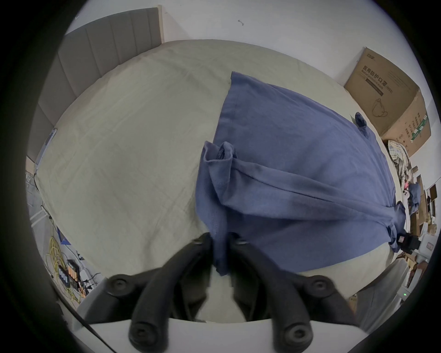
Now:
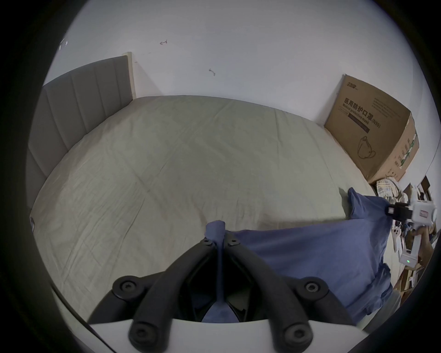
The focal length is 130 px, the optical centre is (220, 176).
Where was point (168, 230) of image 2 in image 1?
[213, 82]
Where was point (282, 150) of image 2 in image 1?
[301, 76]
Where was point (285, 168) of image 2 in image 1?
[303, 83]
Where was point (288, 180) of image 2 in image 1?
[306, 88]
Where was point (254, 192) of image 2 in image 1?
[279, 82]
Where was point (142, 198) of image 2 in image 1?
[190, 72]
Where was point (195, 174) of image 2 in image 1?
[233, 66]
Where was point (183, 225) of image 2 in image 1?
[226, 81]
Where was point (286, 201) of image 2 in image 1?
[304, 94]
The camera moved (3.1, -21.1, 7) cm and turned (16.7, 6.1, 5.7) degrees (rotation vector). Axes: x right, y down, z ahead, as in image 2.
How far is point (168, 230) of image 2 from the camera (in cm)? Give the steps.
Same point in image 1: (213, 82)
Lens distortion: too large to triangulate
Depth by eye ~ 19.6 cm
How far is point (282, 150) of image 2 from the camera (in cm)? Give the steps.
Same point in image 1: (301, 76)
Lens distortion: too large to triangulate
Depth by eye ~ 39.5 cm
